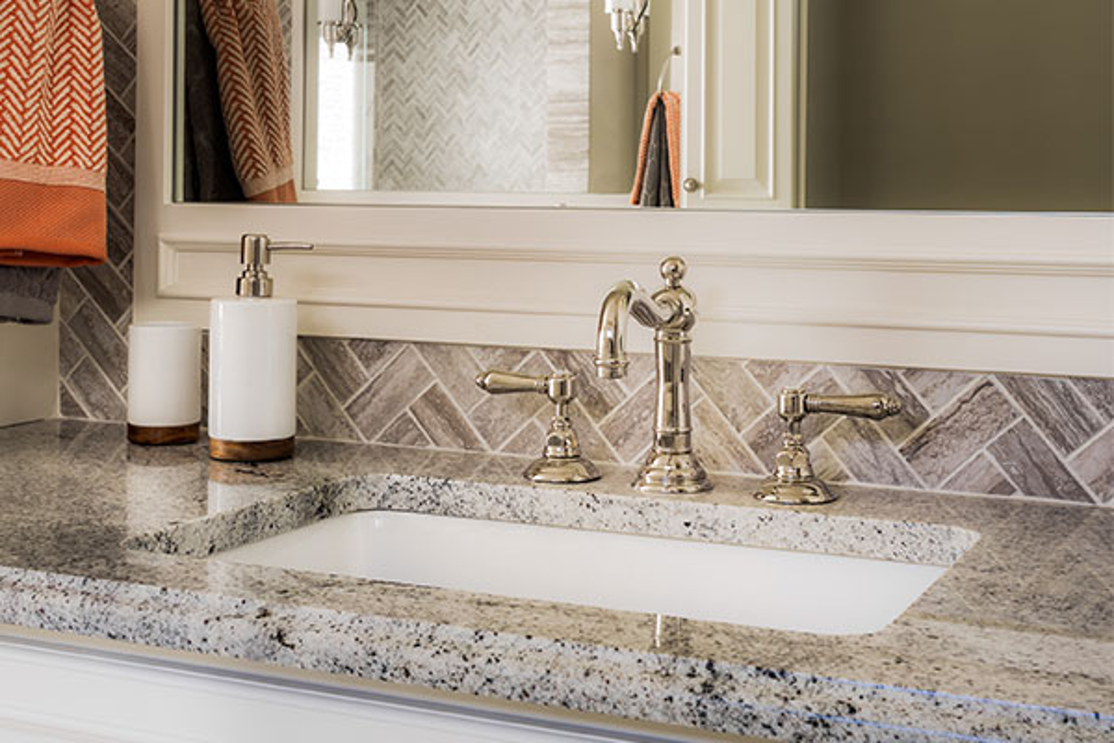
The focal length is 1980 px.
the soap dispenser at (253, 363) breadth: 0.07 m.
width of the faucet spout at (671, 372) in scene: 0.07 m.
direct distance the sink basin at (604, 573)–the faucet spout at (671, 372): 0.16 m.
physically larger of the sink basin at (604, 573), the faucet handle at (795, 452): The sink basin.
